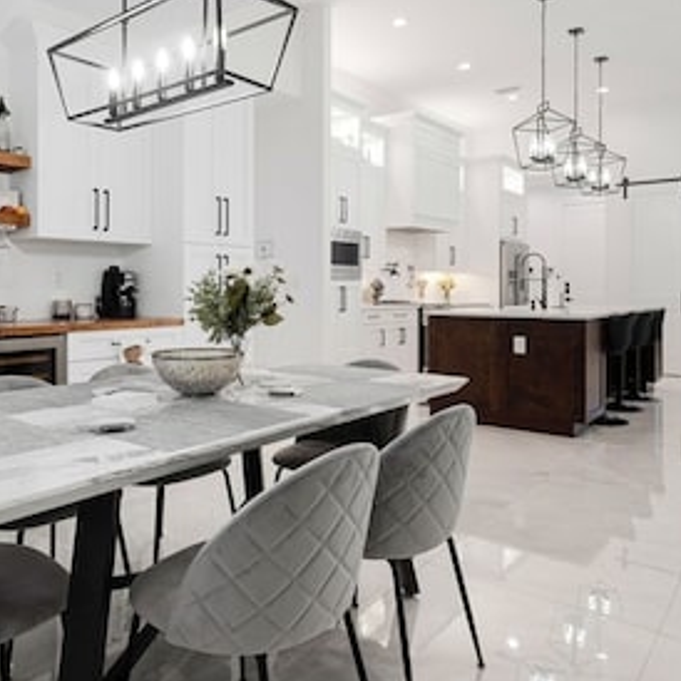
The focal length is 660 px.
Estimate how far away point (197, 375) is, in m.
2.098
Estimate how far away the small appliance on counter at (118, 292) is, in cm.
443.4
